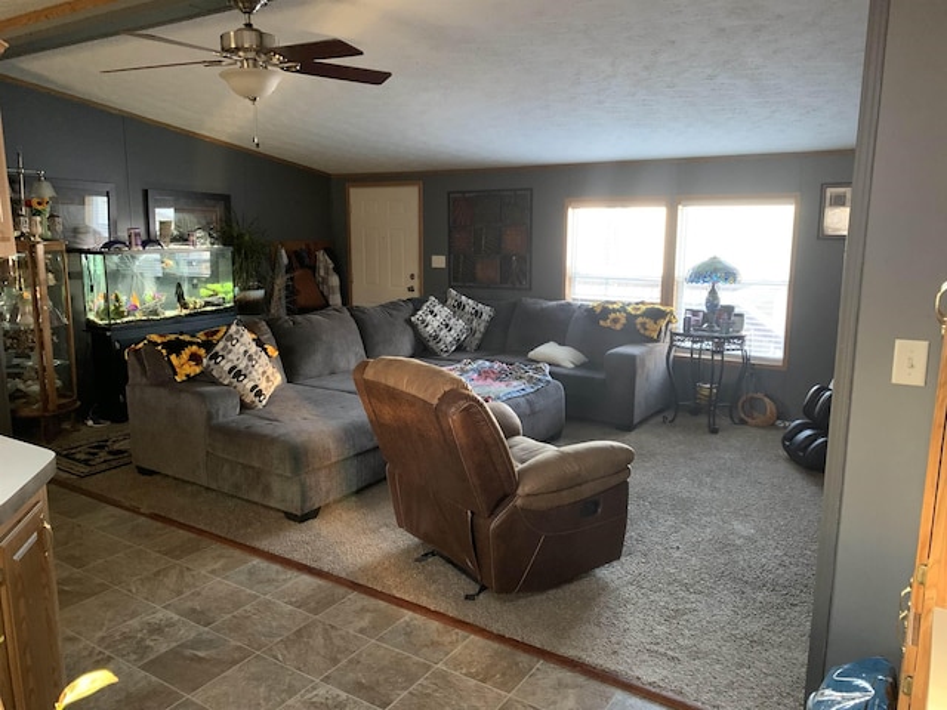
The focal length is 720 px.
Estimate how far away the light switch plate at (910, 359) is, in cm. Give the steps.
Edges: (910, 339), (910, 386)
Physical span ~ 12.6 cm
Apparent span = 386 - 339 = 47 px
Distance = focal length * physical span / apparent span = 720 * 12.6 / 47 = 193.0 cm
